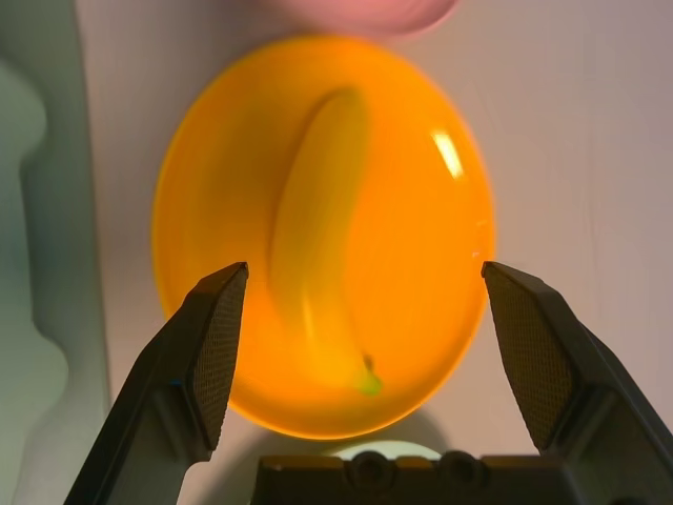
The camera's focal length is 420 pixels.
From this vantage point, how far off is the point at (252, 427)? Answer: 207mm
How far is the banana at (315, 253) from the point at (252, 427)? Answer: 93mm
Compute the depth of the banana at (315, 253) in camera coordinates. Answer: 213mm
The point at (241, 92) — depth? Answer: 187mm
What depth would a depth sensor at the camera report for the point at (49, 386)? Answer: 164mm
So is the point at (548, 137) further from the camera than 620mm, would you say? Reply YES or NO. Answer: NO
